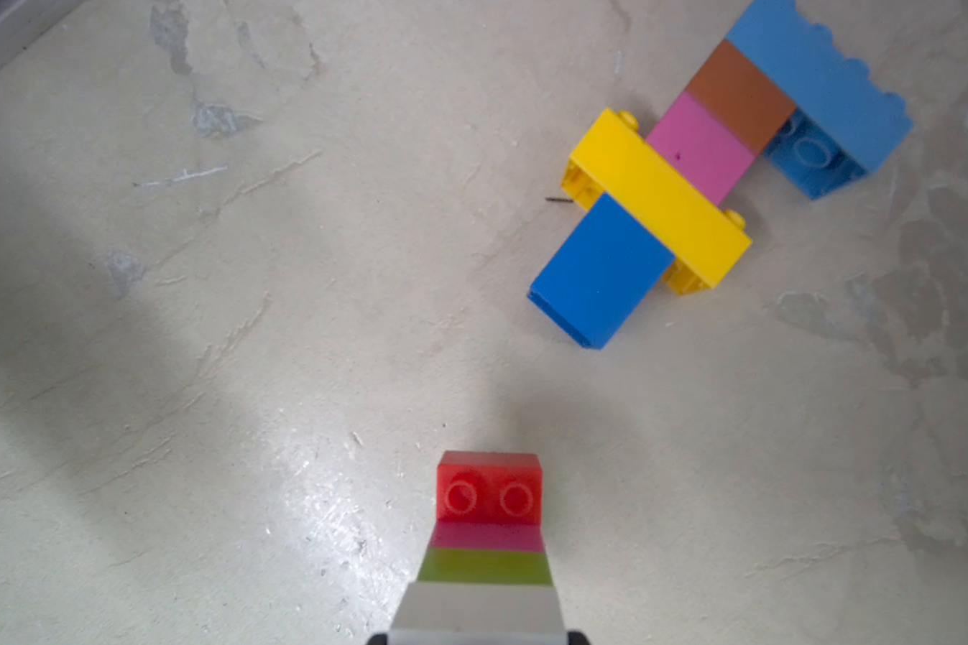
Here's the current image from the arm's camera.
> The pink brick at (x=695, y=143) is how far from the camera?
15.8 centimeters.
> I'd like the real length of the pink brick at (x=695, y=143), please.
3.1 centimeters.
